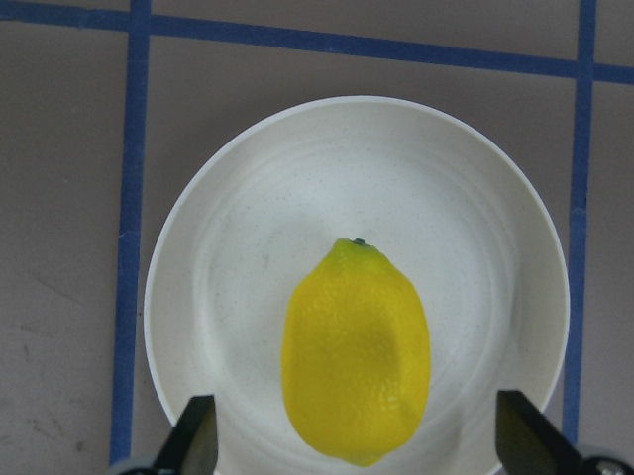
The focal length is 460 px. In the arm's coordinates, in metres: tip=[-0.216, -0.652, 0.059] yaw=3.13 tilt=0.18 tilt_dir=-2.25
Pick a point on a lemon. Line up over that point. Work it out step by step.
Lemon: pixel (357, 356)
Spot straight below the gripper: (348, 395)
Gap right in the image ≈ 0.003 m
Gap up in the image ≈ 0.013 m
Image right, in the arm's axes = (cos(yaw), sin(yaw)) = (cos(3.13), sin(3.13)) = (-1.000, 0.012)
Image up, in the arm's axes = (-sin(yaw), cos(yaw)) = (-0.012, -1.000)
Move = gap right × image right + gap up × image up = 0.003 × (-1.000, 0.012) + 0.013 × (-0.012, -1.000) = (-0.003, -0.013) m
Goal = tip + move = (-0.216, -0.652) + (-0.003, -0.013) = (-0.219, -0.665) m
Distance to move = √((-0.003)² + (-0.013)²) = 0.013 m
Already lined up (within 0.02 m)? 0.013 < 0.02, so yes
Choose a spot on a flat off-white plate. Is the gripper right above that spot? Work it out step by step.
Flat off-white plate: pixel (248, 198)
Spot straight below the gripper: (348, 395)
Gap right in the image ≈ -0.038 m
Gap up in the image ≈ 0.079 m
Image right, in the arm's axes = (cos(yaw), sin(yaw)) = (cos(3.13), sin(3.13)) = (-1.000, 0.012)
Image up, in the arm's axes = (-sin(yaw), cos(yaw)) = (-0.012, -1.000)
Move = gap right × image right + gap up × image up = -0.038 × (-1.000, 0.012) + 0.079 × (-0.012, -1.000) = (0.037, -0.079) m
Goal = tip + move = (-0.216, -0.652) + (0.037, -0.079) = (-0.179, -0.731) m
Distance to move = √(0.037² + (-0.079)²) = 0.087 m
Lined up (within 0.02 m)? 0.087 ≥ 0.02, so no
